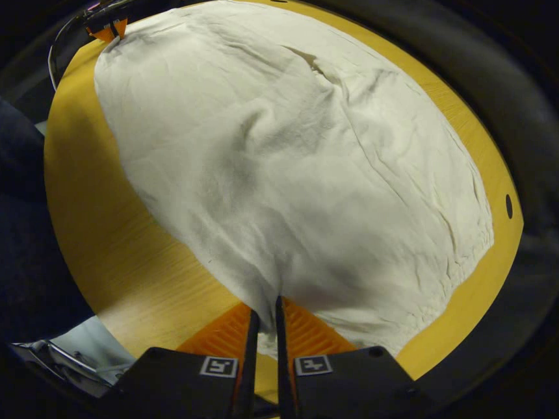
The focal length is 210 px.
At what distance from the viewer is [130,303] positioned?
142 mm

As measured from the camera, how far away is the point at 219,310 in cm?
15.1

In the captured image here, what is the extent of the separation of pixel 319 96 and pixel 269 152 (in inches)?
3.40

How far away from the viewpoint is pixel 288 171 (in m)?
0.163

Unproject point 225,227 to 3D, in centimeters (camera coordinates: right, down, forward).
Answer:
(-4.0, 1.5, 14.9)

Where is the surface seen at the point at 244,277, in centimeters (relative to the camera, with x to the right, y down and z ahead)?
(-2.5, 5.7, 14.3)

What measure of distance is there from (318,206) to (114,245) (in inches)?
7.39

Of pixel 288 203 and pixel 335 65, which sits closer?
pixel 288 203

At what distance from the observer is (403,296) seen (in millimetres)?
165

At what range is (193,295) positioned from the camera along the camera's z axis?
15.0cm

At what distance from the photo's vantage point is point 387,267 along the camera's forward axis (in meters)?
0.167

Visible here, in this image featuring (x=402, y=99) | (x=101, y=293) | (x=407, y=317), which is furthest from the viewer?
(x=402, y=99)

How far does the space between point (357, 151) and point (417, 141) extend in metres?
0.102

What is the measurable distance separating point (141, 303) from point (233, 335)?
12.0cm

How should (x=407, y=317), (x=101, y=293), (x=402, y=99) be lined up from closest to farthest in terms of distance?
(x=101, y=293)
(x=407, y=317)
(x=402, y=99)

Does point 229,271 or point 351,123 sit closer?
point 229,271

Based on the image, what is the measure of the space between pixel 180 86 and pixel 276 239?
19.4cm

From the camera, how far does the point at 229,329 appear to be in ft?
0.316

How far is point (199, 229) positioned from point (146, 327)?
0.134m

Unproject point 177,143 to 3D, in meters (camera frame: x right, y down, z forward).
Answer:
(-0.086, -0.065, 0.153)

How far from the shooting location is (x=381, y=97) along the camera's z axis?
19.5 cm

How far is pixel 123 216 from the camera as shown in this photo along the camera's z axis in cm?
14.9
